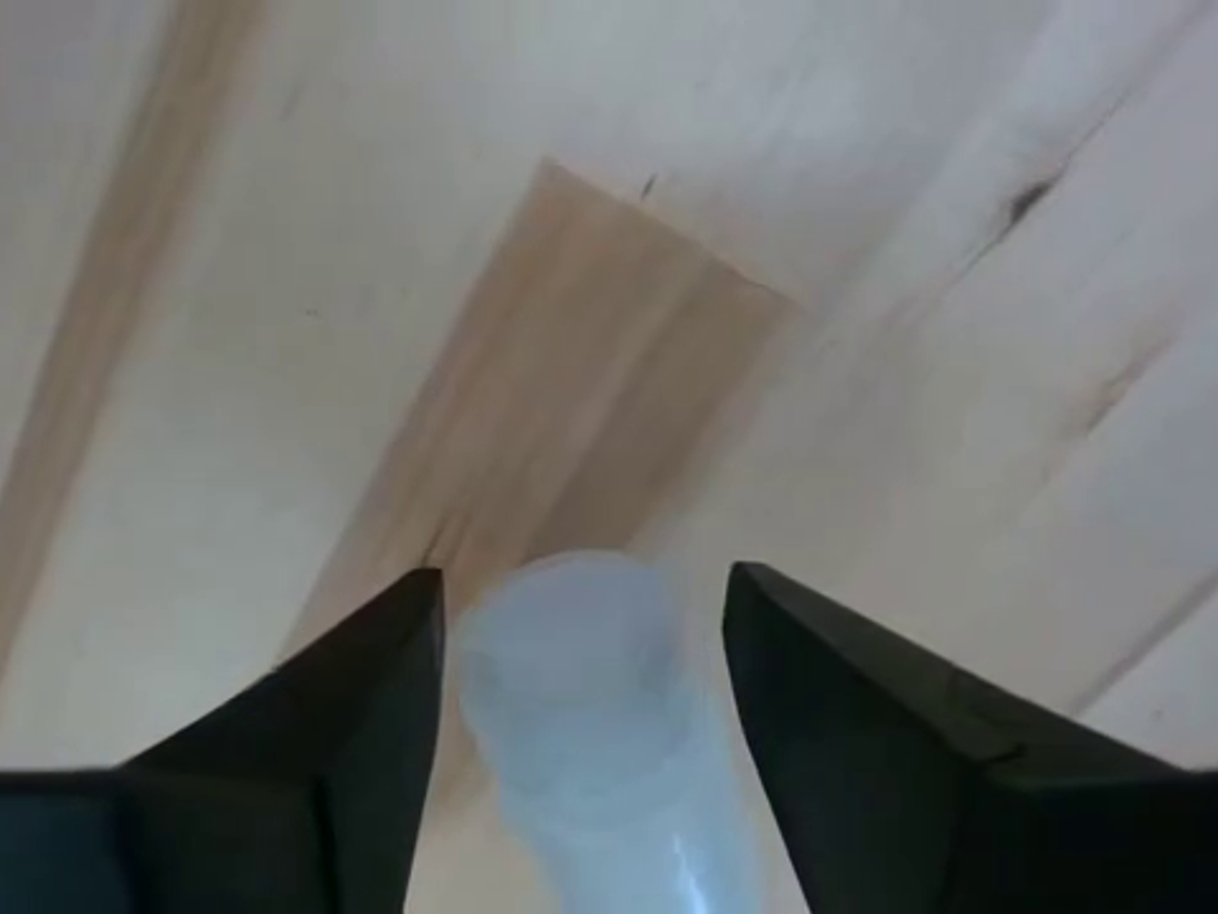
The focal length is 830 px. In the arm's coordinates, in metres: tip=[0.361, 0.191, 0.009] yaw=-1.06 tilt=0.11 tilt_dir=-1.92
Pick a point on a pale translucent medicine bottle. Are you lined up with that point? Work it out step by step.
Pale translucent medicine bottle: pixel (574, 691)
Going straight down, the gripper lands at: (573, 553)
Offset right in the picture ~ -0.002 m
Offset up in the picture ~ -0.015 m
Picture right, in the arm's axes = (cos(yaw), sin(yaw)) = (cos(-1.06), sin(-1.06)) = (0.489, -0.872)
Picture up, in the arm's axes = (-sin(yaw), cos(yaw)) = (0.872, 0.489)
Move = offset right * picture right + offset up * picture up = -0.002 * (0.489, -0.872) + (-0.015) * (0.872, 0.489) = (-0.014, -0.006) m
Goal = tip + move = (0.361, 0.191) + (-0.014, -0.006) = (0.347, 0.185) m
Distance to move = sqrt((-0.014)**2 + (-0.006)**2) = 0.015 m
Lined up (within 0.02 m)? 0.015 < 0.02, so yes
